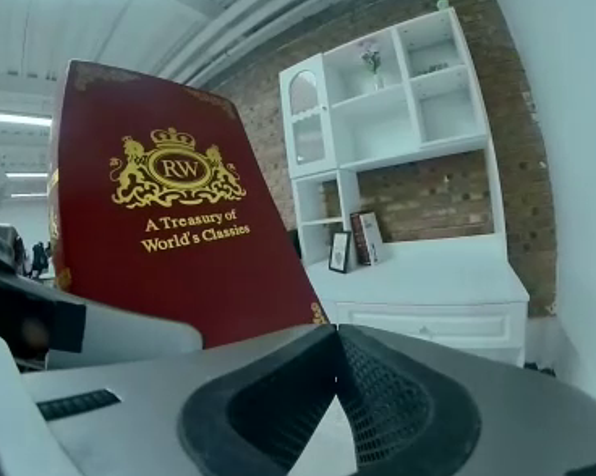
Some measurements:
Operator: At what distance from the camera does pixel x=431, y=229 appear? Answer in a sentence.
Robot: The distance between the camera and pixel x=431, y=229 comes out to 123cm.
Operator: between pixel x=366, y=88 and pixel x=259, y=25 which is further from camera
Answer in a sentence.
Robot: Of pixel x=366, y=88 and pixel x=259, y=25, the one with the larger depth is pixel x=259, y=25.
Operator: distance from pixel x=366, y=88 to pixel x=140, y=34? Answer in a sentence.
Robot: Between pixel x=366, y=88 and pixel x=140, y=34, the distance is 211cm.
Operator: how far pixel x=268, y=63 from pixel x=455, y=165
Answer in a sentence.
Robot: The distance from pixel x=268, y=63 to pixel x=455, y=165 is 166cm.
